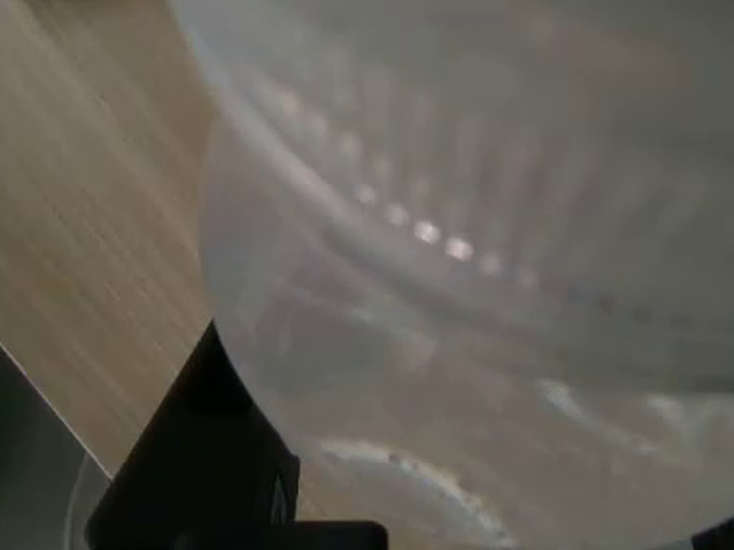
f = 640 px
which nearer pixel (103,0) vs pixel (55,355): pixel (55,355)
depth at pixel (140,109): 42.9 centimetres
3D distance between pixel (41,134) and pixel (103,266): 9.2 centimetres
